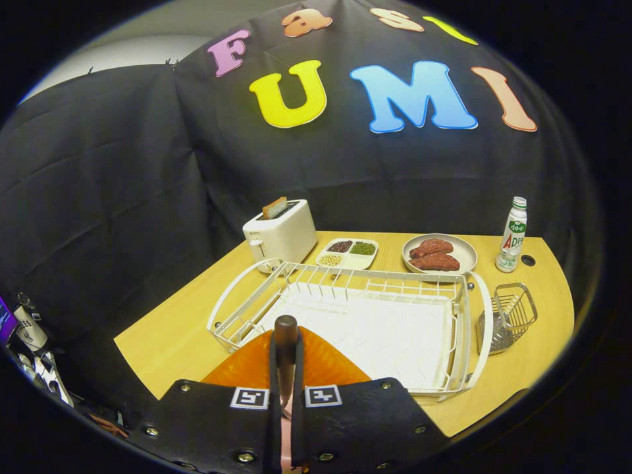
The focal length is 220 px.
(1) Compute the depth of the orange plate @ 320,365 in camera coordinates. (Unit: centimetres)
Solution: approx. 9.0 cm
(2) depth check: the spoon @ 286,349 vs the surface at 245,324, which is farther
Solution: the surface at 245,324
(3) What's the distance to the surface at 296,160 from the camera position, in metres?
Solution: approx. 0.767 m
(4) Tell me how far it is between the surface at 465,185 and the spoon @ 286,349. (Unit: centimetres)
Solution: approx. 71.4 cm
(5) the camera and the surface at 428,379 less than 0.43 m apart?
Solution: yes
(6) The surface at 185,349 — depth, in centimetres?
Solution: approx. 34.2 cm
